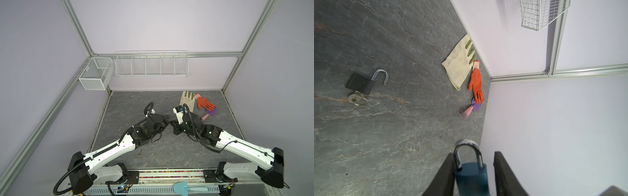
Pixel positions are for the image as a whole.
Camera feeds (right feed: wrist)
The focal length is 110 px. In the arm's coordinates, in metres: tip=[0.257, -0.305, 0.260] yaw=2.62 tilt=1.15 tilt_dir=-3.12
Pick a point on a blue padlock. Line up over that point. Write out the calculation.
Blue padlock: at (471, 176)
Going straight down, the gripper lands at: (472, 160)
Error right in the image: about -0.015 m
Error up in the image: about -0.003 m
Image right, in the arm's axes = (cos(yaw), sin(yaw)) = (cos(2.62), sin(2.62)) = (-0.867, 0.498)
Image up, in the arm's axes = (-sin(yaw), cos(yaw)) = (-0.498, -0.867)
Move = error right * image right + error up * image up = -0.015 * (-0.867, 0.498) + (-0.003) * (-0.498, -0.867) = (0.014, -0.005) m
Target = tip + move = (0.257, -0.305) + (0.014, -0.005) = (0.271, -0.310) m
Length of the move = sqrt(0.014^2 + (-0.005)^2) = 0.015 m
Lined up to begin with (within 0.02 m)? 0.015 < 0.02, so yes
